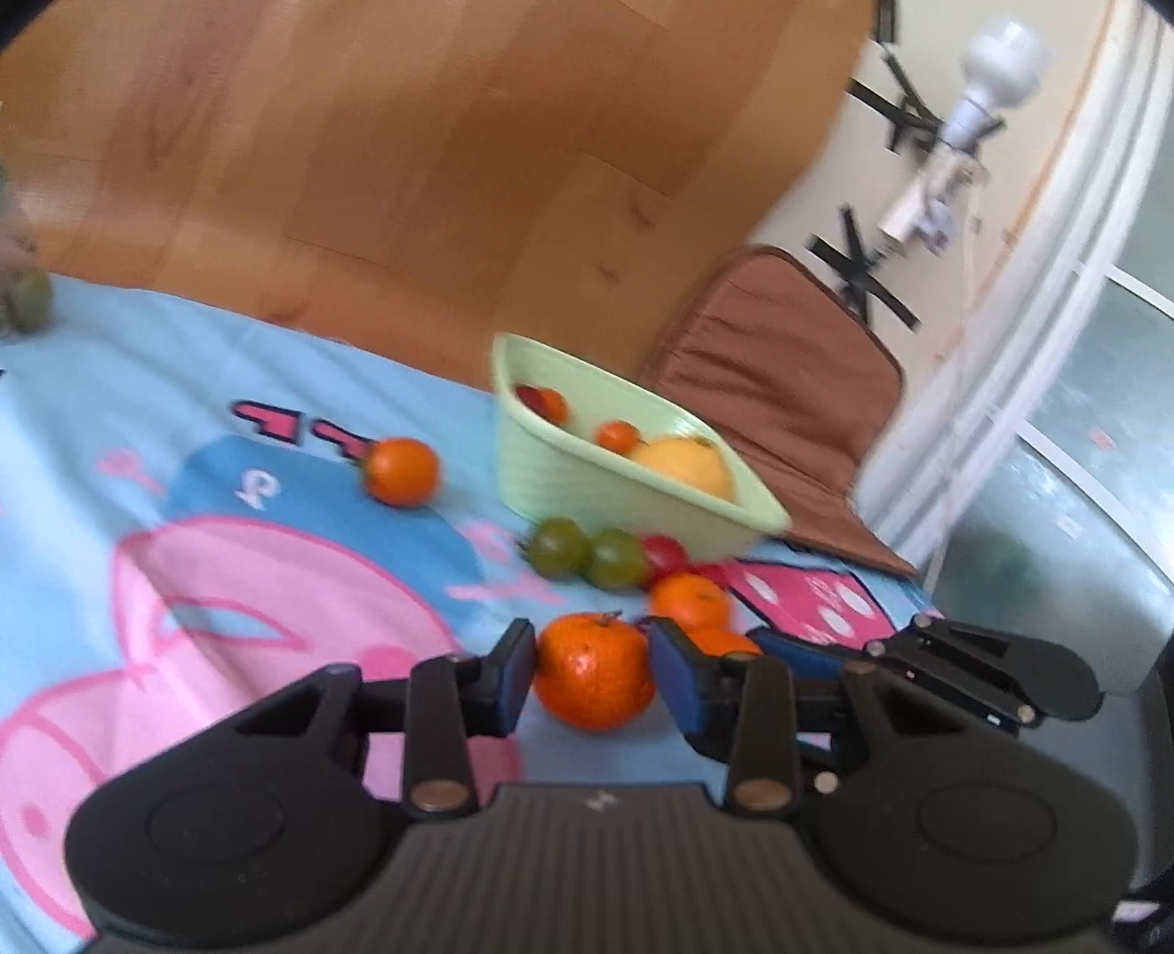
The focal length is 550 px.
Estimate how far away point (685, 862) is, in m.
0.046
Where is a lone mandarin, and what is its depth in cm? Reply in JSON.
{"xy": [400, 470], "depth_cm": 21.5}
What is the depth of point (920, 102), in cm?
40.0
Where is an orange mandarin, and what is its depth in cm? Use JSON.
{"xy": [593, 672], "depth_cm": 14.3}
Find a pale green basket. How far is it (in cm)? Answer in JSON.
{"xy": [587, 470], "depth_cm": 24.9}
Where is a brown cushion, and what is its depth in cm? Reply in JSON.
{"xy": [793, 410], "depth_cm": 58.5}
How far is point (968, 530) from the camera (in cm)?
62.7
